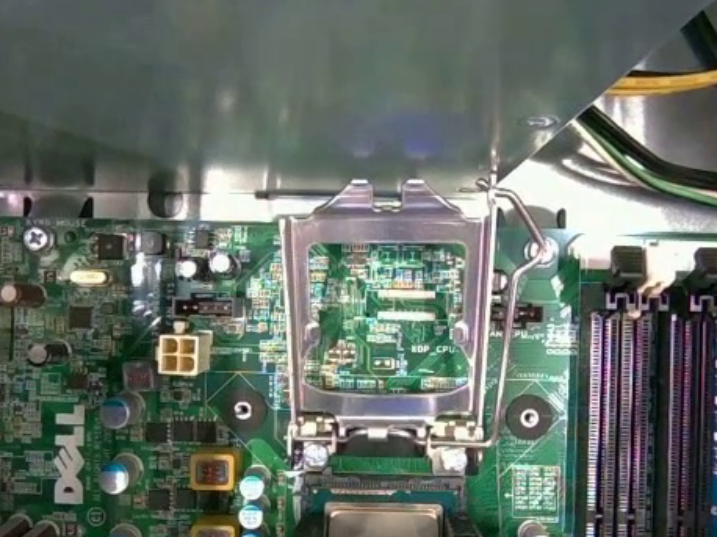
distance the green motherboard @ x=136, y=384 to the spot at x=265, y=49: 11.4 cm
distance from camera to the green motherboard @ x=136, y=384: 16.0 cm
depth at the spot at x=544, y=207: 17.3 cm
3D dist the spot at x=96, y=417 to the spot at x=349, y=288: 7.6 cm
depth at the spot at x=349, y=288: 16.4 cm
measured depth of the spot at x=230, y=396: 16.3 cm
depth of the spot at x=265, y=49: 7.1 cm
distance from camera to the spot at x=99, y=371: 16.3 cm
